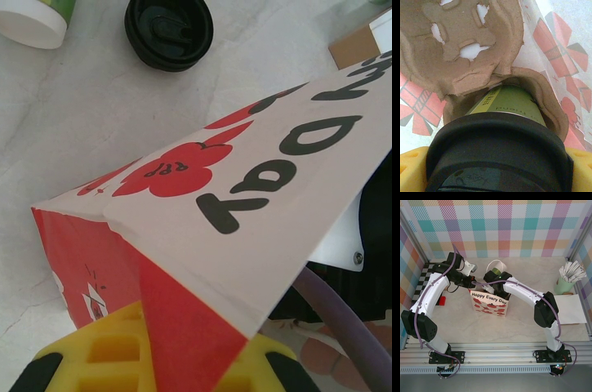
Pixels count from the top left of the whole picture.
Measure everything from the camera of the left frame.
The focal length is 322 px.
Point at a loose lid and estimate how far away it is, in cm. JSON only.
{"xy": [168, 33], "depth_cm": 33.0}
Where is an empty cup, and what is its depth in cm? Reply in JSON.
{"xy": [27, 21], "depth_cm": 25.2}
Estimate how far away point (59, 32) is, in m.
0.27
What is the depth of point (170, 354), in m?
0.06
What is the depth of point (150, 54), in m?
0.31
